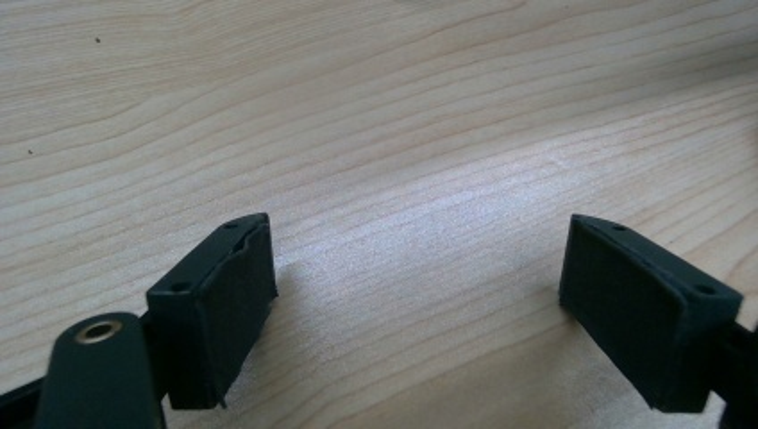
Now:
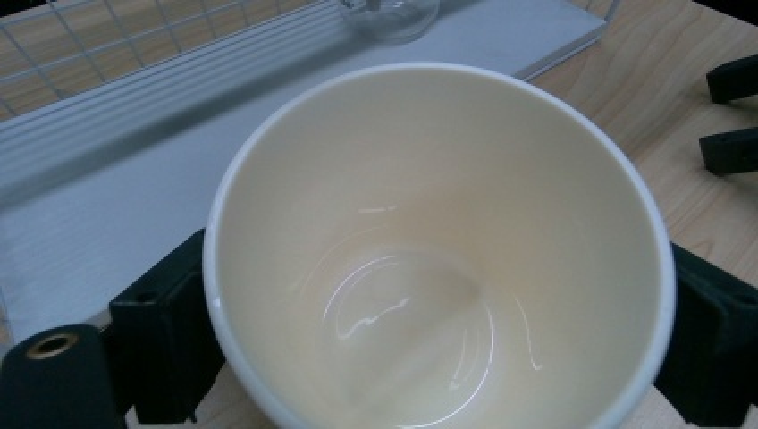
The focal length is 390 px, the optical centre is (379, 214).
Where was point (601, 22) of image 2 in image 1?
out of view
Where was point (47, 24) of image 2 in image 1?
out of view
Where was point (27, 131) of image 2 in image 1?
out of view
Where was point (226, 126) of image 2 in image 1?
out of view
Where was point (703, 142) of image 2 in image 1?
out of view
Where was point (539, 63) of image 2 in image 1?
out of view
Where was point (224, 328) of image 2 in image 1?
moved
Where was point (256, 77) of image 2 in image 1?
out of view
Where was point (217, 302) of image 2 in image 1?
moved
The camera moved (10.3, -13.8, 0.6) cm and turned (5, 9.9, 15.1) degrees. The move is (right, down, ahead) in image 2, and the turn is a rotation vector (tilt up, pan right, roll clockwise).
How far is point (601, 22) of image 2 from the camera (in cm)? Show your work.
Same point in image 1: out of view, so can't triangulate
Depth by eye ≈ 28.4 cm
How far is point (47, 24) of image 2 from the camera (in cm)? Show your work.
Same point in image 1: out of view, so can't triangulate
Depth by eye ≈ 30.4 cm
